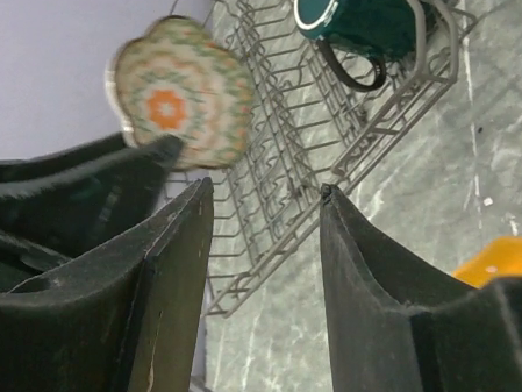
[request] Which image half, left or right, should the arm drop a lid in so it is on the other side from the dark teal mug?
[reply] left
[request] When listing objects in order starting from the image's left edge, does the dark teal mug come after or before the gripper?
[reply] after
